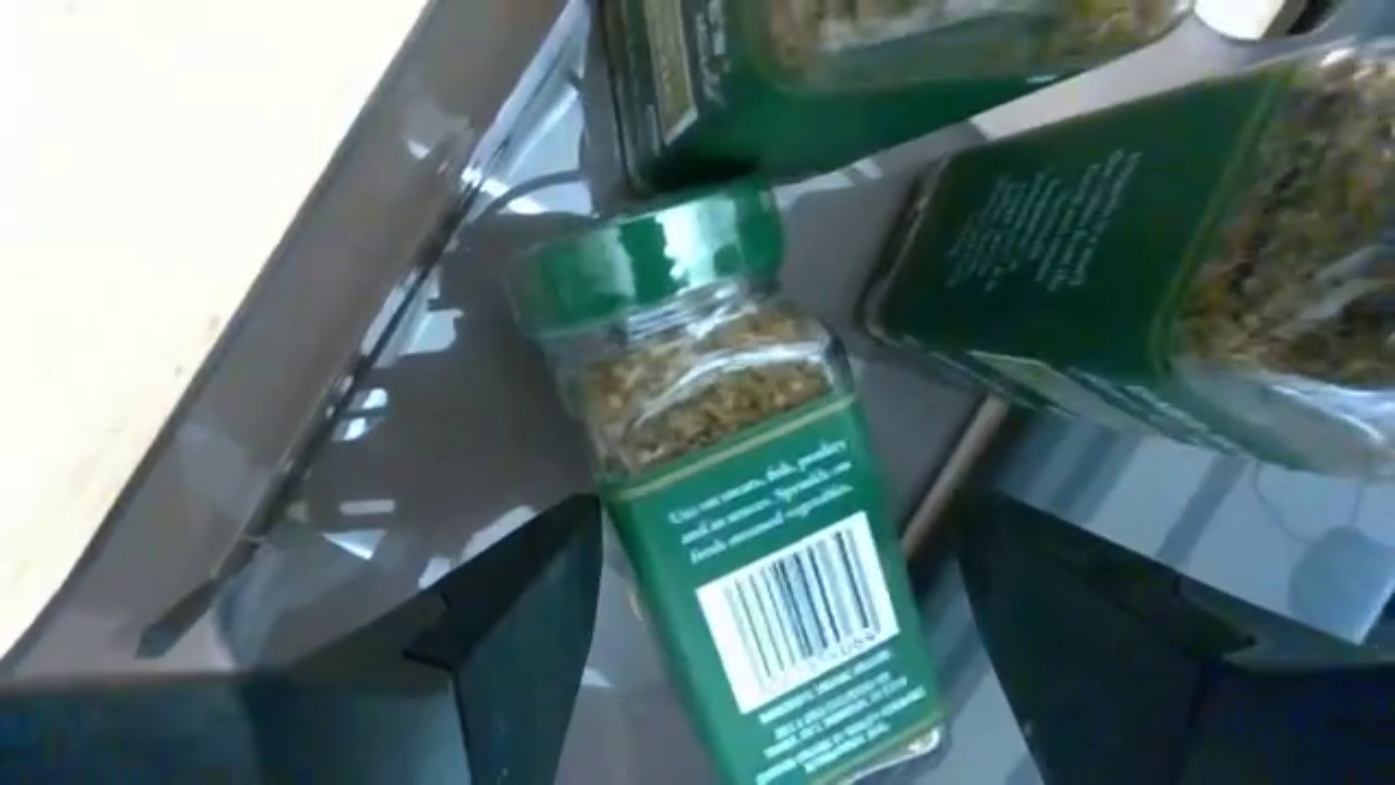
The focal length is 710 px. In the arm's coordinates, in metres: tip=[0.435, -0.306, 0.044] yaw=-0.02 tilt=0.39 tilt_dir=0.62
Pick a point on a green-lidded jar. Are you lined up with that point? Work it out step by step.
Green-lidded jar: pixel (750, 524)
Where the gripper would land: (768, 517)
Gap right in the picture ≈ -0.005 m
Gap up in the picture ≈ 0.002 m
Picture right, in the arm's axes = (cos(yaw), sin(yaw)) = (cos(-0.02), sin(-0.02)) = (1.000, -0.020)
Picture up, in the arm's axes = (-sin(yaw), cos(yaw)) = (0.020, 1.000)
Move = gap right * picture right + gap up * picture up = -0.005 * (1.000, -0.020) + 0.002 * (0.020, 1.000) = (-0.005, 0.002) m
Goal = tip + move = (0.435, -0.306) + (-0.005, 0.002) = (0.430, -0.304) m
Length of the move = sqrt((-0.005)^2 + 0.002^2) = 0.005 m
Lined up (within 0.02 m)? 0.005 < 0.02, so yes
